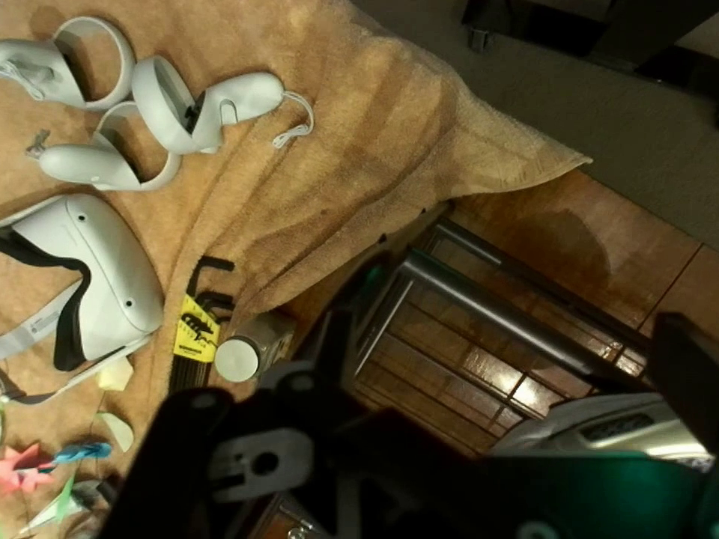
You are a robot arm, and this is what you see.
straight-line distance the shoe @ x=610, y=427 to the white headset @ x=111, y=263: 0.501m
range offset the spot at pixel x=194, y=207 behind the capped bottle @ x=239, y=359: 0.085m
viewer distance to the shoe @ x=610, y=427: 0.212m
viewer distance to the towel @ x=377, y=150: 0.558m
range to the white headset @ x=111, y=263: 0.567m
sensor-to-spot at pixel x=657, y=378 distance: 0.149m
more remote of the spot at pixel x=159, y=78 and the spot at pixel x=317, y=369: The spot at pixel x=159, y=78
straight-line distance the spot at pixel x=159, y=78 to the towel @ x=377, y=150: 0.215m
